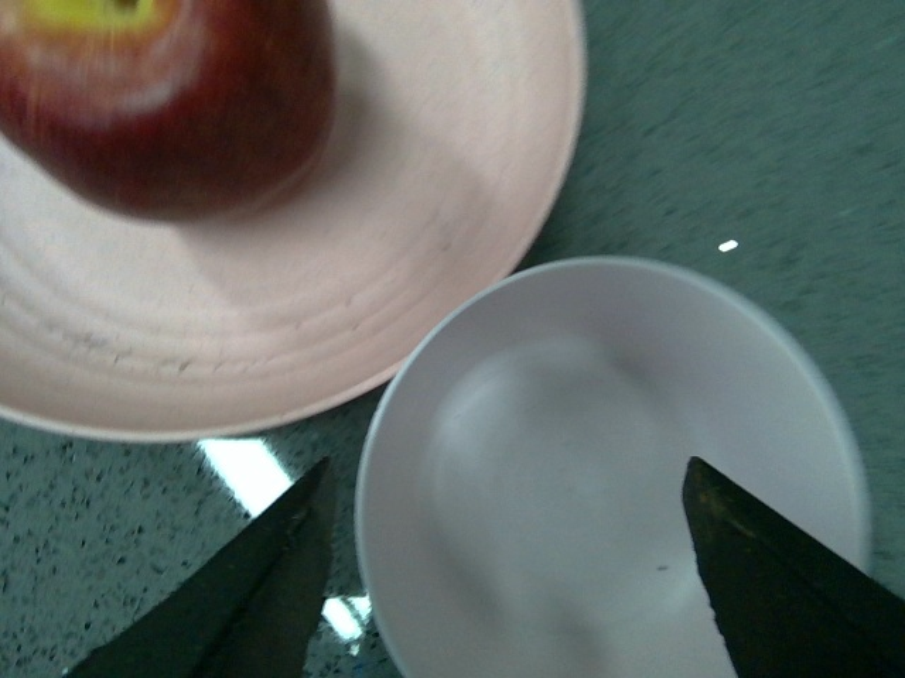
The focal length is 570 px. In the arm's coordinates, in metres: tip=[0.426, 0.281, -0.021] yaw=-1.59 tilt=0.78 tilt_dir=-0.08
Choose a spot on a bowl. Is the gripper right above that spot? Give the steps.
Bowl: pixel (426, 369)
Spot straight below the gripper: (464, 480)
Offset right in the image ≈ -0.012 m
Offset up in the image ≈ 0.024 m
Image right, in the arm's axes = (cos(yaw), sin(yaw)) = (cos(-1.59), sin(-1.59)) = (-0.019, -1.000)
Image up, in the arm's axes = (-sin(yaw), cos(yaw)) = (1.000, -0.019)
Move = offset right × image right + offset up × image up = -0.012 × (-0.019, -1.000) + 0.024 × (1.000, -0.019) = (0.024, 0.012) m
New position = tip + move = (0.426, 0.281) + (0.024, 0.012) = (0.450, 0.293) m
Length of the move = √(0.024² + 0.012²) = 0.027 m
Lined up (within 0.02 m)? 0.027 ≥ 0.02, so no
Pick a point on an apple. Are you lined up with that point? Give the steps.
Apple: pixel (168, 98)
Spot straight below the gripper: (464, 480)
Offset right in the image ≈ -0.066 m
Offset up in the image ≈ 0.072 m
Image right, in the arm's axes = (cos(yaw), sin(yaw)) = (cos(-1.59), sin(-1.59)) = (-0.019, -1.000)
Image up, in the arm's axes = (-sin(yaw), cos(yaw)) = (1.000, -0.019)
Move = offset right × image right + offset up × image up = -0.066 × (-0.019, -1.000) + 0.072 × (1.000, -0.019) = (0.073, 0.065) m
New position = tip + move = (0.426, 0.281) + (0.073, 0.065) = (0.499, 0.346) m
Length of the move = √(0.073² + 0.065²) = 0.098 m
Lined up (within 0.02 m)? 0.098 ≥ 0.02, so no
